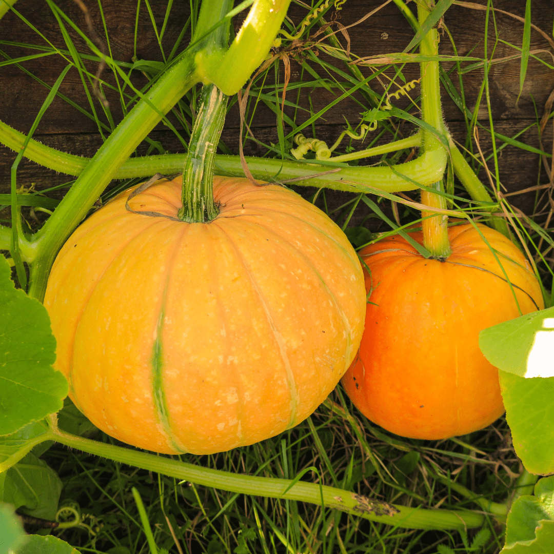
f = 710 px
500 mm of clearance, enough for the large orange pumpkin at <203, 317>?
yep
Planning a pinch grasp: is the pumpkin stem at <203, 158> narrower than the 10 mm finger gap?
nope
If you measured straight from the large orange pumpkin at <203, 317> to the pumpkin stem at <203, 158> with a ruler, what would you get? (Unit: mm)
Between the large orange pumpkin at <203, 317> and the pumpkin stem at <203, 158>, the distance is 145 mm.
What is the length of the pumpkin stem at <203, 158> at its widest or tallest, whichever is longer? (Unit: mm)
Judging from the image, the pumpkin stem at <203, 158> is about 120 mm long.
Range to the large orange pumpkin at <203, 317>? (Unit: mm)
The depth of the large orange pumpkin at <203, 317> is 566 mm.
